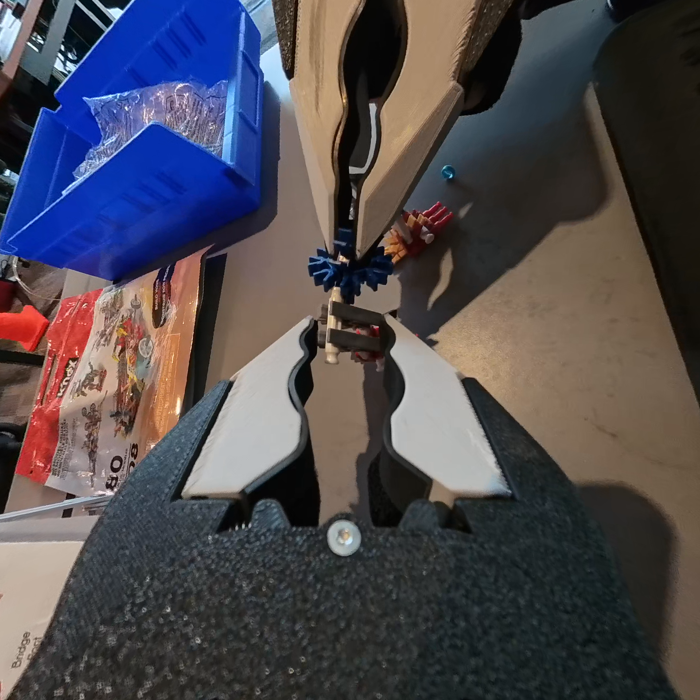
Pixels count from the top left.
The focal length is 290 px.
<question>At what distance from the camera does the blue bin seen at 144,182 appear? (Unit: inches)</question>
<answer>9.5 in</answer>
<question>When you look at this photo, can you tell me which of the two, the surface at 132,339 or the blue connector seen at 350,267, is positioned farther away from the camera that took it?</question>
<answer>The surface at 132,339</answer>
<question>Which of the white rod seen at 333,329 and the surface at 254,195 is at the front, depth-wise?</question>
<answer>The white rod seen at 333,329</answer>
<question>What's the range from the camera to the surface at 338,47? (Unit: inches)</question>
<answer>4.0 in</answer>
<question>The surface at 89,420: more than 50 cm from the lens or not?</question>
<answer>No</answer>
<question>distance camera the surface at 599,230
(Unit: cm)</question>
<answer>15.4 cm</answer>
